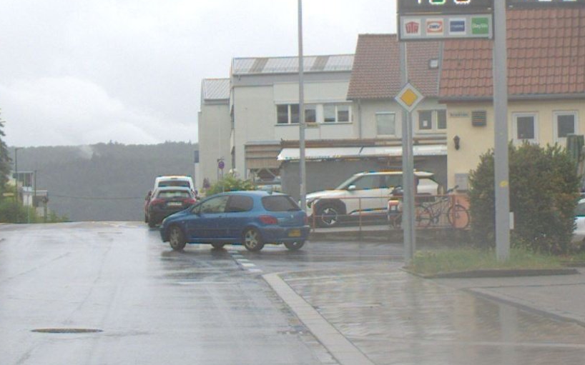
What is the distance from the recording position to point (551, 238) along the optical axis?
47.2 meters

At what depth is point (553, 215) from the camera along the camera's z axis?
1855 inches

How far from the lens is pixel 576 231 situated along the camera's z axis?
47451 mm

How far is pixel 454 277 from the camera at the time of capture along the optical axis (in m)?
38.1

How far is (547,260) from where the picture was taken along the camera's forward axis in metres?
40.1

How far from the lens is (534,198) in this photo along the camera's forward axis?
46992 millimetres

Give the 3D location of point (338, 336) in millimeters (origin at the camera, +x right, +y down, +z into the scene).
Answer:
(483, 1592, 25547)

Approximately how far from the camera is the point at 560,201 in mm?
47078

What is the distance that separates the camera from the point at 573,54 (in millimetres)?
65906

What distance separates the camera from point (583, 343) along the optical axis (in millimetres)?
23497
